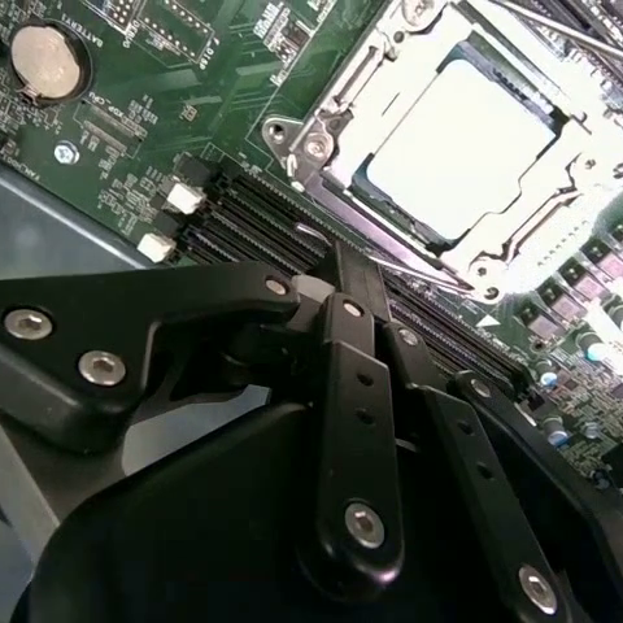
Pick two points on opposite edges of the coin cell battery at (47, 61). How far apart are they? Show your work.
Real size: about 2.4 cm
Edges: (10, 72), (87, 50)
Size in the image = sqrt((87 - 10)^2 + (72 - 50)^2) = 80 px
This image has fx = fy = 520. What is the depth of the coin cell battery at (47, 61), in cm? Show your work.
Depth = focal length * real size / size in the image = 520 * 2.4 / 80 = 15.6 cm
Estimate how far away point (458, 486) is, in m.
0.081
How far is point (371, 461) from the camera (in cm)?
7.6
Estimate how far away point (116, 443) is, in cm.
7.7
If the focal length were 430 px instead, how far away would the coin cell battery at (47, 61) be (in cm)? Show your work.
Depth = focal length * real size / size in the image = 430 * 2.4 / 80 = 12.9 cm
